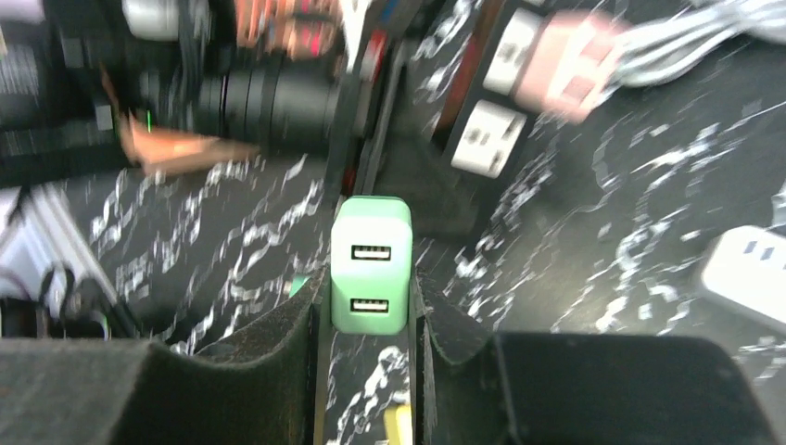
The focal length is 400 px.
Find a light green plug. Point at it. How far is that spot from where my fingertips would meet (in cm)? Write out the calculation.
Where the fingertips would meet: pixel (372, 274), depth ≈ 14.9 cm
Light green plug: pixel (372, 226), depth ≈ 12.7 cm
Forward = object depth - fingertip depth = 12.7 - 14.9 = -2.2 cm
Right of the fingertips ≈ 0.1 cm
Down from the fingertips ≈ -1.8 cm
Straight-line distance = sqrt(forward^2 + right^2 + down^2) = sqrt((-2.2)^2 + 0.1^2 + (-1.8)^2) = 2.8 cm
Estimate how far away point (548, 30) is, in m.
0.190
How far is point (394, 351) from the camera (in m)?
0.373
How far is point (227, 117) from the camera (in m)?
0.208
